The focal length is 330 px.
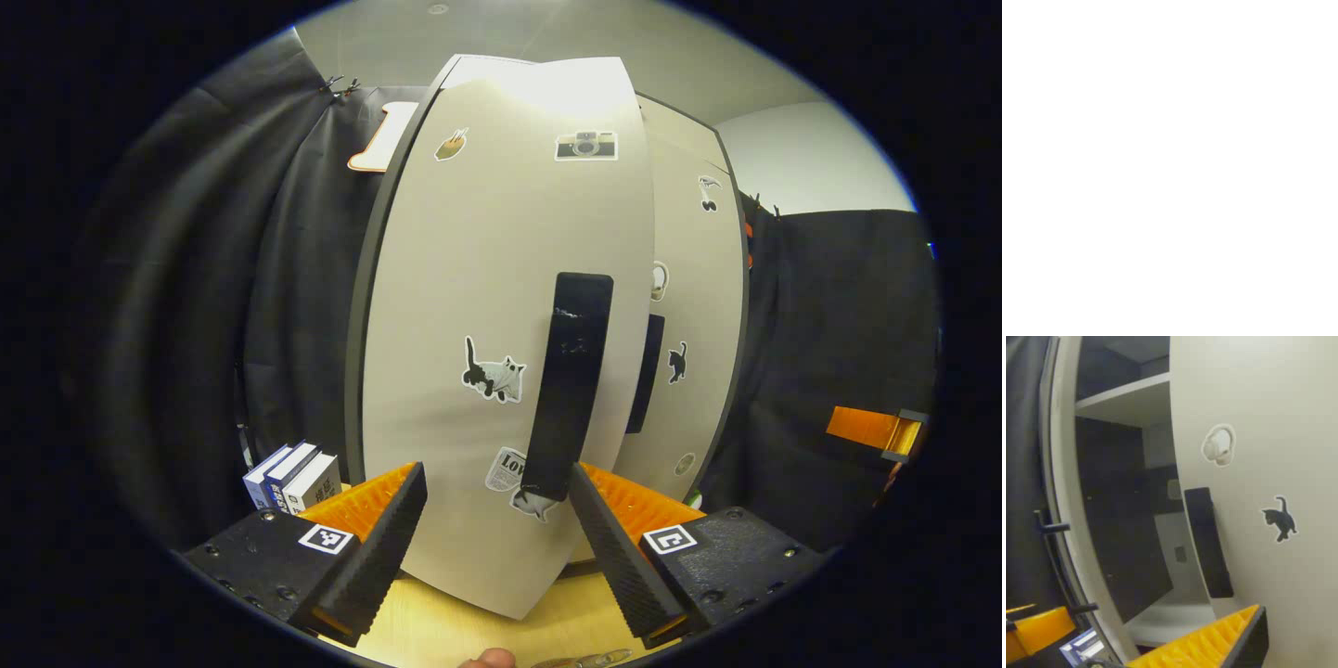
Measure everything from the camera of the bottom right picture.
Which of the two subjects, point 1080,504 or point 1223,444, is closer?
point 1223,444

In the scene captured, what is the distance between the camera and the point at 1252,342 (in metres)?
0.345

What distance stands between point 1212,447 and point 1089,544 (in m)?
0.301

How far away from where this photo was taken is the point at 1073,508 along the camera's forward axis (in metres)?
0.522

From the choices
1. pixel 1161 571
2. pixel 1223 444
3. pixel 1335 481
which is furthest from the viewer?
pixel 1161 571

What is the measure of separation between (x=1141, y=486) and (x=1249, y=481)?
422 mm

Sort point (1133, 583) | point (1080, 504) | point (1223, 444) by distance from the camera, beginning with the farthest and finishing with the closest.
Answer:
point (1133, 583) → point (1080, 504) → point (1223, 444)

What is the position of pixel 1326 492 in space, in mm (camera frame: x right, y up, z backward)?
(174, 11, -325)

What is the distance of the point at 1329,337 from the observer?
0.298m

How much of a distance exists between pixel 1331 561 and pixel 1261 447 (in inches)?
7.00

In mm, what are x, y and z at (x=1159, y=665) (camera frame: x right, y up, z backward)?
(-13, -68, -109)

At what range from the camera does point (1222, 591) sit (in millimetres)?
385

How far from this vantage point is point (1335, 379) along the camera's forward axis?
302 millimetres

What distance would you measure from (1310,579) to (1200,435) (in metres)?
0.242

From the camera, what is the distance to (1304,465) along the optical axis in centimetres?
33.2

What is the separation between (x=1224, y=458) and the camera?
0.375 m

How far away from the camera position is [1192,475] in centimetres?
39.9

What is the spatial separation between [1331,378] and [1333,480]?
0.139 metres

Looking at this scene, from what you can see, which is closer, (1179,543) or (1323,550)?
(1323,550)

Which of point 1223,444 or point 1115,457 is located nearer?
point 1223,444

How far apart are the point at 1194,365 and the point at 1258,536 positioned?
0.261 m

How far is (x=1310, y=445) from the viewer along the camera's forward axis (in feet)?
1.067

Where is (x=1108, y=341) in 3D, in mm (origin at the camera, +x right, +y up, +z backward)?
(-172, 344, -574)
